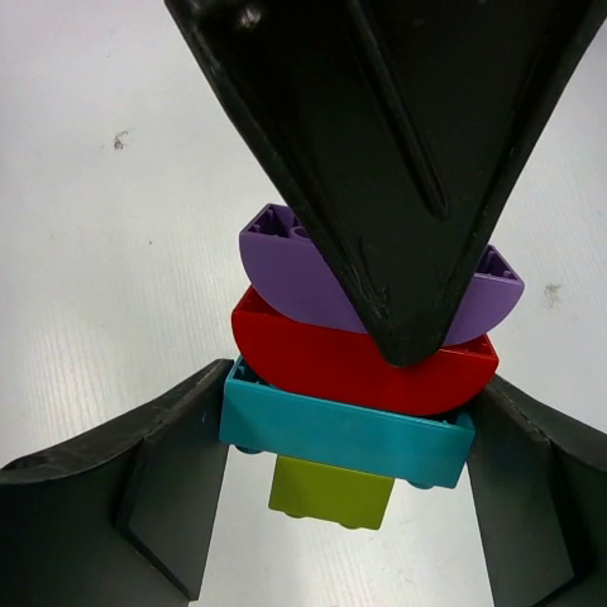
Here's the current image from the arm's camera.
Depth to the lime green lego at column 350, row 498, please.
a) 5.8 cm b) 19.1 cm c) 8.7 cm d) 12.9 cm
d)

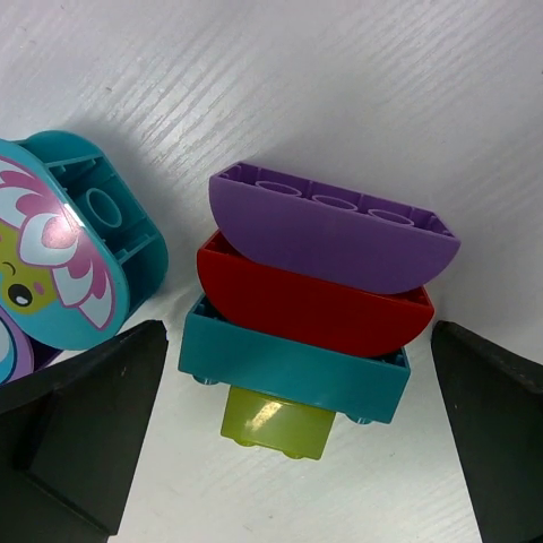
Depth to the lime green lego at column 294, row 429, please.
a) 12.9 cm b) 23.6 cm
a)

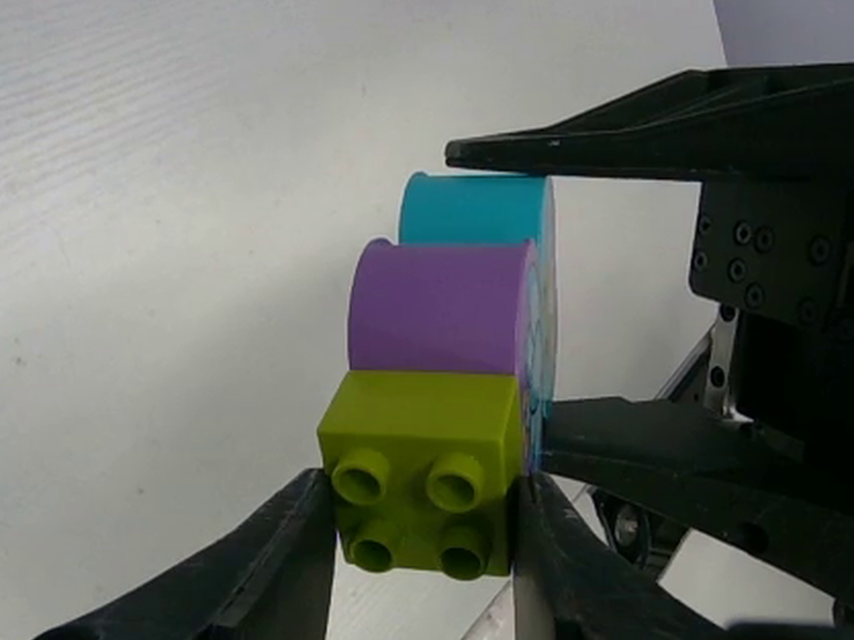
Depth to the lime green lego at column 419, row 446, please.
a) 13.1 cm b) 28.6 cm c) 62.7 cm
a)

